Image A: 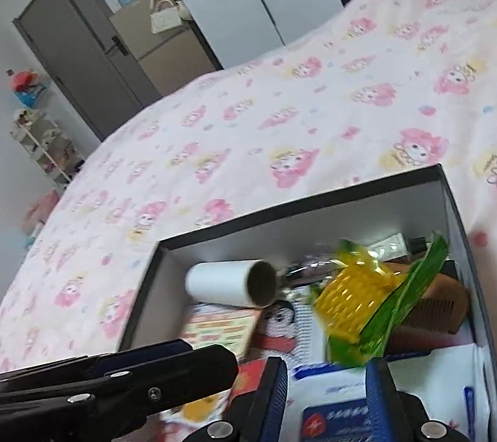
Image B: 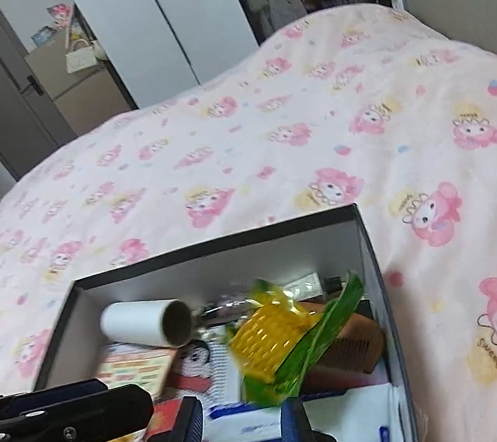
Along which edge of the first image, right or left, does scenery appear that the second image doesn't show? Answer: left
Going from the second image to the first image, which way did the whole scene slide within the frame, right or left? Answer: right
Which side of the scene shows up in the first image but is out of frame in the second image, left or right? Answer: left
